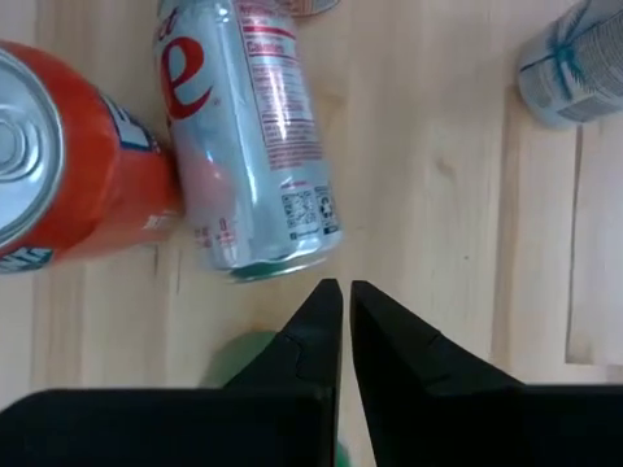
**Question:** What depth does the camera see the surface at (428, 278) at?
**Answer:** 23.1 cm

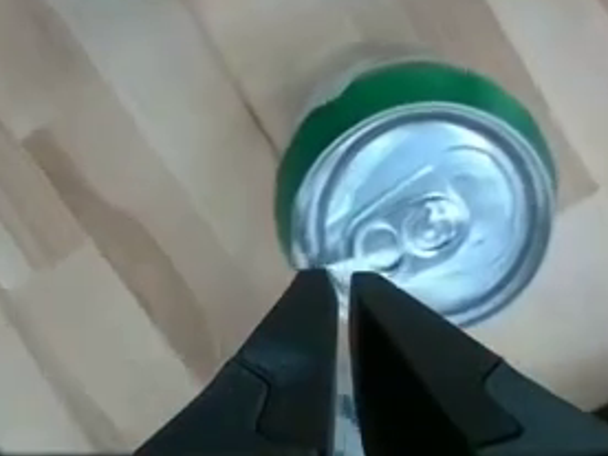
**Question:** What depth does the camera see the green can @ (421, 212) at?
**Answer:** 15.0 cm

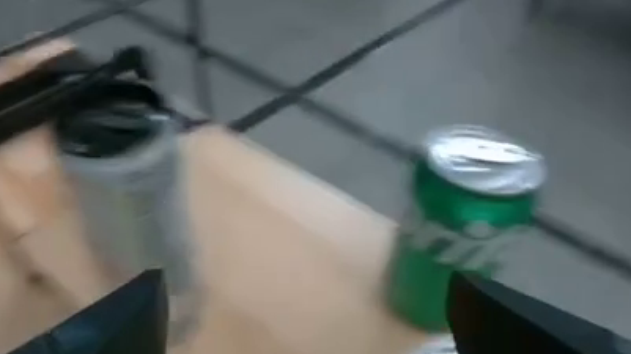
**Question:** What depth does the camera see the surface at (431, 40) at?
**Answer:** 239.1 cm

